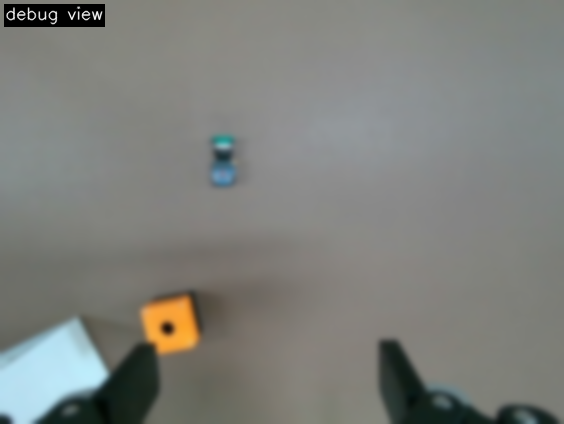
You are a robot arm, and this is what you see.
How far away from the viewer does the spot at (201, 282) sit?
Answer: 0.666 m
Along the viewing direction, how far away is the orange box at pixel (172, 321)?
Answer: 0.607 m
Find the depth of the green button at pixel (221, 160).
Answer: 0.619 m
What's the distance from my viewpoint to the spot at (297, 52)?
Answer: 0.620 m
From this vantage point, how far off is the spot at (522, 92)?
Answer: 0.615 m
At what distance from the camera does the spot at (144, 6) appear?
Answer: 0.621 m
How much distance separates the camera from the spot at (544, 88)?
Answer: 0.613 m
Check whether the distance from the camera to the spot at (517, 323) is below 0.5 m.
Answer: nope
